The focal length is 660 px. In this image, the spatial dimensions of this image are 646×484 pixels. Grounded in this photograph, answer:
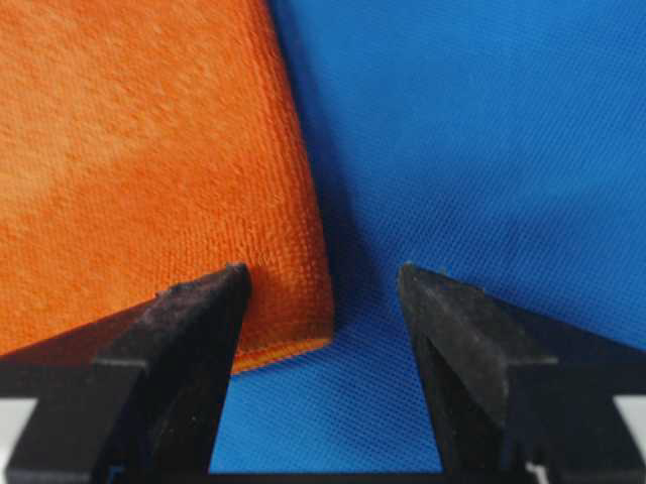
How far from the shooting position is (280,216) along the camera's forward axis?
0.574ft

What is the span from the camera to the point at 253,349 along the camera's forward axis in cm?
17.7

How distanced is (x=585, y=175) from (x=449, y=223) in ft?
0.126

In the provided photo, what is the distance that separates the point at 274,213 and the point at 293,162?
0.016m

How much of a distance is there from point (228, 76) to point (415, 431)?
0.113 m

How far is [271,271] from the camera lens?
0.171 m

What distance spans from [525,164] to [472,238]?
2.5 cm

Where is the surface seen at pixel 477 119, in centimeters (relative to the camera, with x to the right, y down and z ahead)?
(4.5, -3.7, 18.4)

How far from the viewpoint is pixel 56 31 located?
205mm

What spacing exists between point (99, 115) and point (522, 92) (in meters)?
0.123

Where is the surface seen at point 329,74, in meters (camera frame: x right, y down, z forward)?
(0.003, -0.053, 0.195)

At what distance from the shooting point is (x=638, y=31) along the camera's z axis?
0.180m

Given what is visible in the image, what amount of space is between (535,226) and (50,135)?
5.68 inches

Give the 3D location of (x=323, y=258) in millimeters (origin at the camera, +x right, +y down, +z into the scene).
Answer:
(1, 2, 178)

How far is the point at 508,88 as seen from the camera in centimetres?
18.3

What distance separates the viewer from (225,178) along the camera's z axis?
182 mm

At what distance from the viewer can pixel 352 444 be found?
0.182 metres

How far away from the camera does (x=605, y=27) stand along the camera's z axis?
0.596 ft
